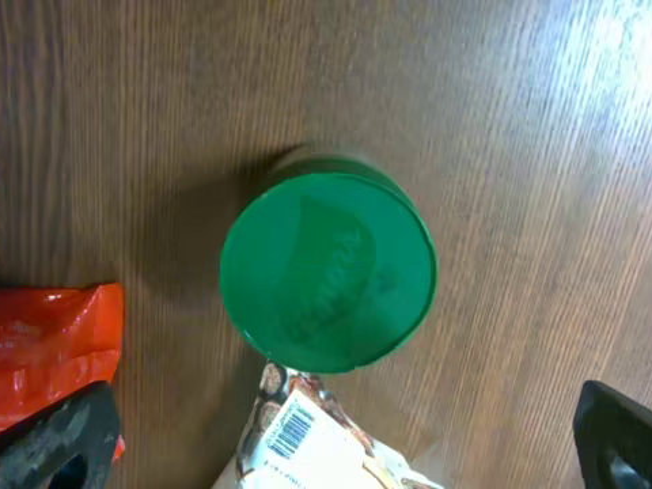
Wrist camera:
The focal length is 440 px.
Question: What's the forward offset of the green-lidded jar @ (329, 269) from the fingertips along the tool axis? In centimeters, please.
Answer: 4.5

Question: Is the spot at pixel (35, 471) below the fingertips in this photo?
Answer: yes

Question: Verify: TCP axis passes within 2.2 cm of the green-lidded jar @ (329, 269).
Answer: yes

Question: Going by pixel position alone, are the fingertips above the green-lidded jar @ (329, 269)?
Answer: no

